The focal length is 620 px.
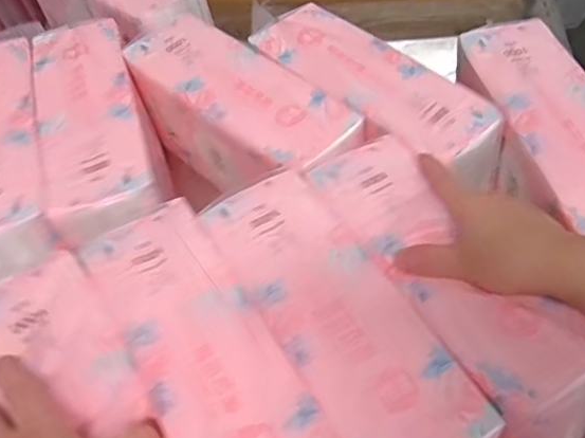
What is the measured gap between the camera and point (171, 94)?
1.942 ft

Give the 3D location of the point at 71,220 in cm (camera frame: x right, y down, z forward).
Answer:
(-17.7, 0.0, 52.6)

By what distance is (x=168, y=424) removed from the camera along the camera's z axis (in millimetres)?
399

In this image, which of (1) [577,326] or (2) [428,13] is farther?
(2) [428,13]

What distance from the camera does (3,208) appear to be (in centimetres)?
52.6

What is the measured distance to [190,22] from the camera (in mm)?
638

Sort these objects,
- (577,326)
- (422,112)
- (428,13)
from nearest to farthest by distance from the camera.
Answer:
(577,326)
(422,112)
(428,13)

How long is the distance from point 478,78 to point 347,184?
0.162 metres

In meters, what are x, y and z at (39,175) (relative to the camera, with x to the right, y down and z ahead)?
(-0.210, -0.038, 0.542)

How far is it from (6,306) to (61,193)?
11.0 cm

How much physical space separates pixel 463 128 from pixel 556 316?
0.595ft

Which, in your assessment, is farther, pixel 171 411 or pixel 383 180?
pixel 383 180

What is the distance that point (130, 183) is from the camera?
0.527 metres

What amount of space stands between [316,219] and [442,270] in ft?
0.336

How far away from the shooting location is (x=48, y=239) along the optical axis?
1.762ft

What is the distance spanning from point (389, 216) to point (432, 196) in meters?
0.036

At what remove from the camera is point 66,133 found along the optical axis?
22.20 inches

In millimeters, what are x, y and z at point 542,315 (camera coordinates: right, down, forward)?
(159, 61, 391)

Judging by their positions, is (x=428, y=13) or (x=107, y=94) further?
(x=428, y=13)

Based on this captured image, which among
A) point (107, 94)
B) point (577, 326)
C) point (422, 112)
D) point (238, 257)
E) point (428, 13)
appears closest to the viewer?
point (577, 326)

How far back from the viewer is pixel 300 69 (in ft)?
1.899

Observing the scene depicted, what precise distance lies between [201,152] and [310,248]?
0.232m

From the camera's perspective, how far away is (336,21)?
2.013 ft
